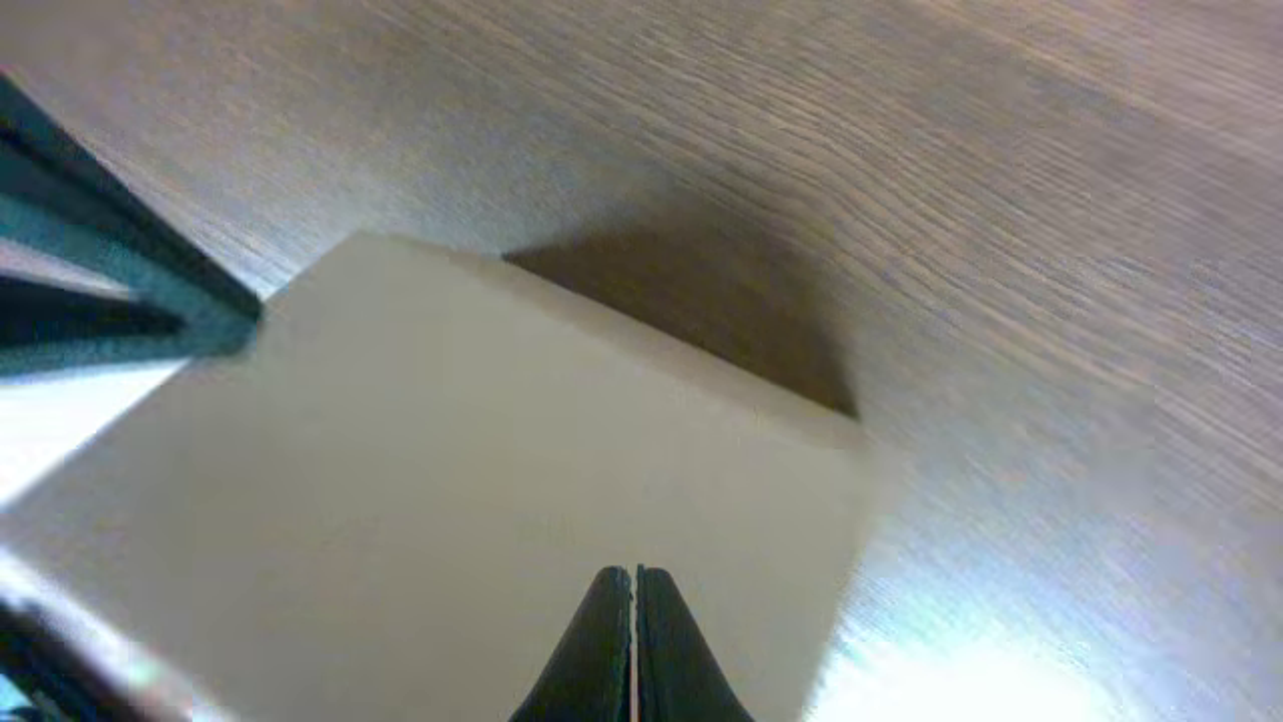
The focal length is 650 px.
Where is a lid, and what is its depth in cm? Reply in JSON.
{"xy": [444, 482], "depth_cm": 18.0}
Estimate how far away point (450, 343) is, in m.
0.211
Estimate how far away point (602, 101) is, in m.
0.306
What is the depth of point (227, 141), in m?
0.369
